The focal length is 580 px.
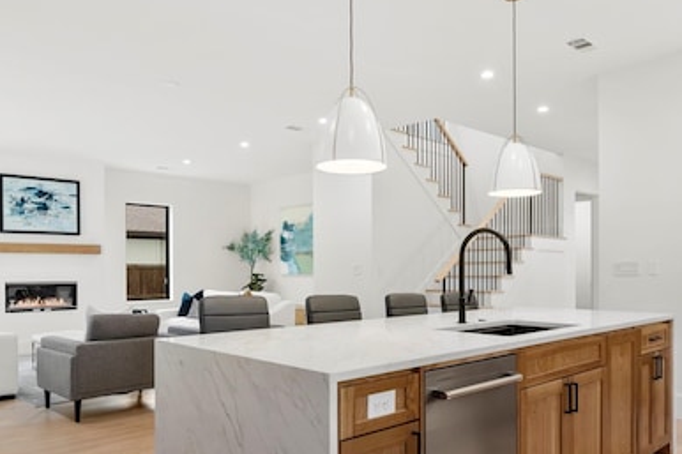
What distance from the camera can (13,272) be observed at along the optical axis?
780cm

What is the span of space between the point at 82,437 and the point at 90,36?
2.80 m

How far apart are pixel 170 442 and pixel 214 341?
0.43 metres

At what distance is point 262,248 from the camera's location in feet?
34.1

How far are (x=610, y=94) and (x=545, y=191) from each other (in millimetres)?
3810

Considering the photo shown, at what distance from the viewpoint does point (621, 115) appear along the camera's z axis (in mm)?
4825

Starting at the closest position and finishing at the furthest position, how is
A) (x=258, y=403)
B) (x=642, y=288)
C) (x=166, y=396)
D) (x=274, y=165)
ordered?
1. (x=258, y=403)
2. (x=166, y=396)
3. (x=642, y=288)
4. (x=274, y=165)

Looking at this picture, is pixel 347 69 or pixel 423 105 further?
pixel 423 105

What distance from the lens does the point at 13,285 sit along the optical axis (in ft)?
25.6

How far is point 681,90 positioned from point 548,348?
306 cm

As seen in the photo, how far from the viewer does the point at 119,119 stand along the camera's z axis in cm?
640

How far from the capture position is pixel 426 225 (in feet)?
24.5

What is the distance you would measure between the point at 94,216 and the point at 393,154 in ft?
15.0

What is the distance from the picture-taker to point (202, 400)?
2.06 m

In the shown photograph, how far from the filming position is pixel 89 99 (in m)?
5.66

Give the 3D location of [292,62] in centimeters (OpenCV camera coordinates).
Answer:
(-39, -131, 477)

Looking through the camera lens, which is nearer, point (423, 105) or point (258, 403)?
point (258, 403)

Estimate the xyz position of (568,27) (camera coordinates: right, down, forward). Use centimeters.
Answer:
(154, -134, 406)

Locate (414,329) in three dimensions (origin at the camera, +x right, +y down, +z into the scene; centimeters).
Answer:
(35, 50, 278)

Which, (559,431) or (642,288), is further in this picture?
(642,288)

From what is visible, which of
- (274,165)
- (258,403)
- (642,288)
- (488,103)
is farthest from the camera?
(274,165)

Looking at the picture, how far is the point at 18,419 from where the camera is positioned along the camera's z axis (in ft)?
14.4

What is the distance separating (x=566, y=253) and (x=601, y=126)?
3.58 m
